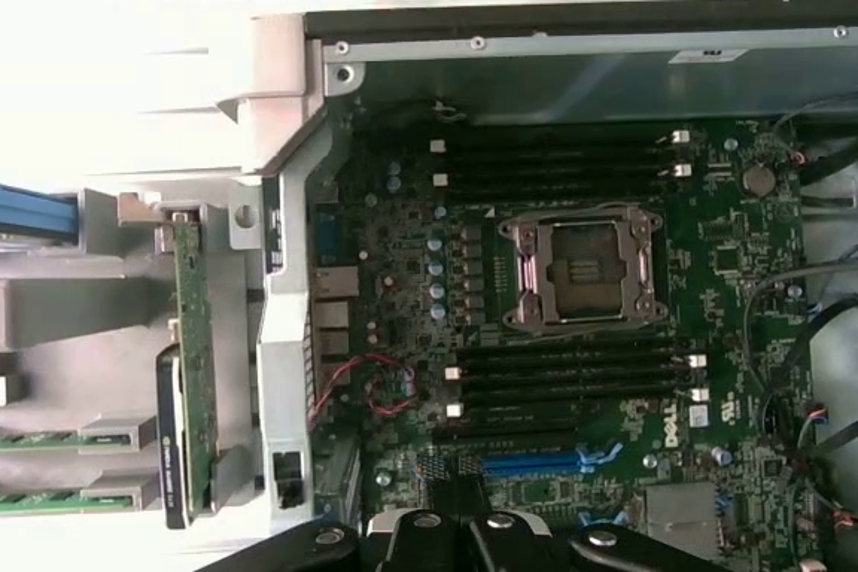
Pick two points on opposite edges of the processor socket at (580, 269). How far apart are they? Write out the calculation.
Real size ≈ 8.3 cm
Endpoints: (518, 273), (652, 266)
Size in the image = √((652 − 518)² + (273 − 266)²) = 134 px
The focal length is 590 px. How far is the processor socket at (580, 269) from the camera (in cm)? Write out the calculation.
Depth = focal length × real size / size in the image = 590 × 8.3 / 134 = 36.5 cm
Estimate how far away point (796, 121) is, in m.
0.367
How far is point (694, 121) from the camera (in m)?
0.368
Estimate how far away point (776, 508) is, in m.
0.363
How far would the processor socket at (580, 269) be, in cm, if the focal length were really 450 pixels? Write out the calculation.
Depth = focal length × real size / size in the image = 450 × 8.3 / 134 = 27.9 cm
